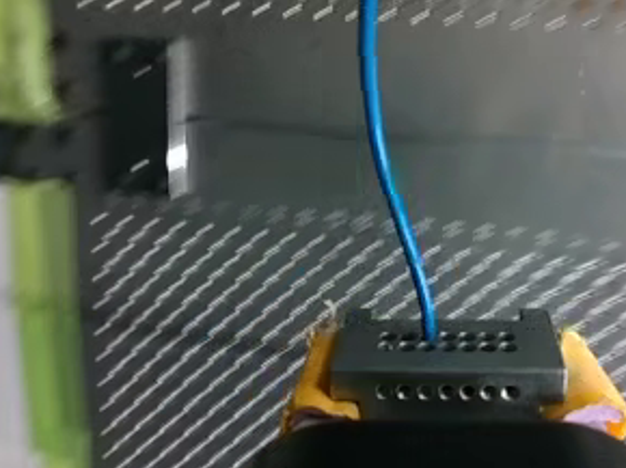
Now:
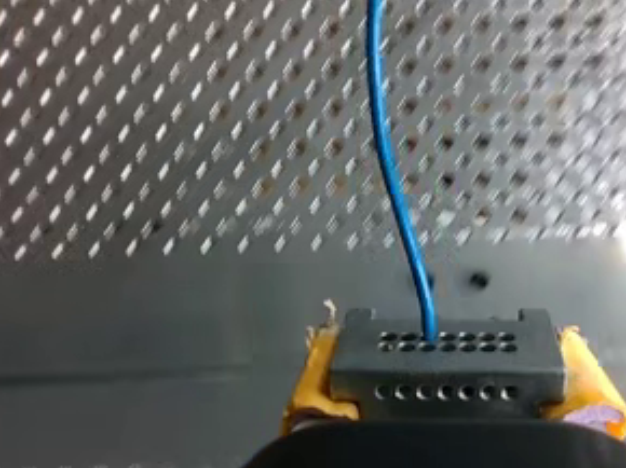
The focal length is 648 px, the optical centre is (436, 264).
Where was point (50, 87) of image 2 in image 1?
out of view
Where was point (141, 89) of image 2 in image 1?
out of view
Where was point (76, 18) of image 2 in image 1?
out of view
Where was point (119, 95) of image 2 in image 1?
out of view
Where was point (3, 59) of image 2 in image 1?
out of view
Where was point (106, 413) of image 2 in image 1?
[529, 184]
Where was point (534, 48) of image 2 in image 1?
out of view
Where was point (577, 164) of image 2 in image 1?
out of view
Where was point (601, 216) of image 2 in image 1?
out of view
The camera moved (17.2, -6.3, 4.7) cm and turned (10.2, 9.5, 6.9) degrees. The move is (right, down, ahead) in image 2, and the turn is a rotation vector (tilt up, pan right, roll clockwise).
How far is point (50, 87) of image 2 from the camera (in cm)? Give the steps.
Match in image 1: out of view, so can't triangulate
Depth ~ 34.5 cm
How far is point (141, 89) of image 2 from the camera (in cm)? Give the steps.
Match in image 1: out of view, so can't triangulate
Depth ~ 34.6 cm
